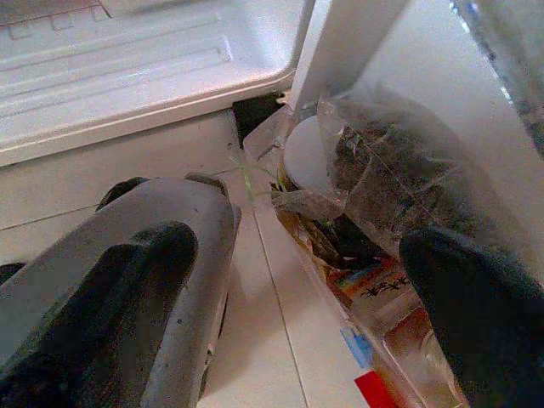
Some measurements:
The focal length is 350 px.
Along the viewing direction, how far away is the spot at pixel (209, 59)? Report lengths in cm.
41.3
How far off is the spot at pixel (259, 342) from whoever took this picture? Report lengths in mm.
506
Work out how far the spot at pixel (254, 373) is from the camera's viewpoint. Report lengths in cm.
50.3
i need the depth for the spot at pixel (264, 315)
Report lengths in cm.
51.0
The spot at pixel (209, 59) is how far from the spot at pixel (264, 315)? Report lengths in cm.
36.2
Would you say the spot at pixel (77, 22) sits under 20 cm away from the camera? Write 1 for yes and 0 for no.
0
